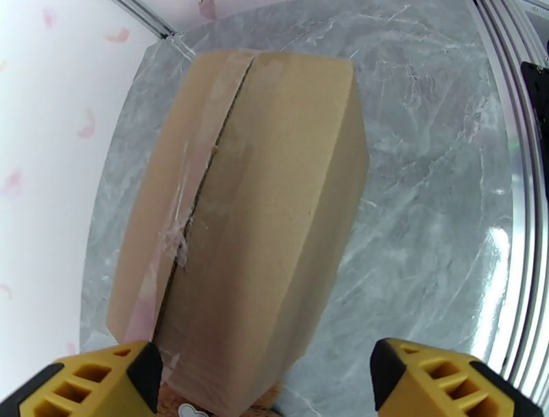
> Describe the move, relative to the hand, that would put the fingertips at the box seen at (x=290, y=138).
Roughly 0.9 cm right, 5.2 cm up and 9.0 cm forward.
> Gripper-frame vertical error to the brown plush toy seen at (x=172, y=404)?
The up/down move of the end effector in its own frame that lines it up with the brown plush toy seen at (x=172, y=404) is 21.6 cm down.
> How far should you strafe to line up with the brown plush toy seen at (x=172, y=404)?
Probably 10.7 cm left.
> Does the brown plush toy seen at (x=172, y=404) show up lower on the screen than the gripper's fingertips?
Yes.
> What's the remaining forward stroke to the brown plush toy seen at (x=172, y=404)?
6.8 cm ahead.
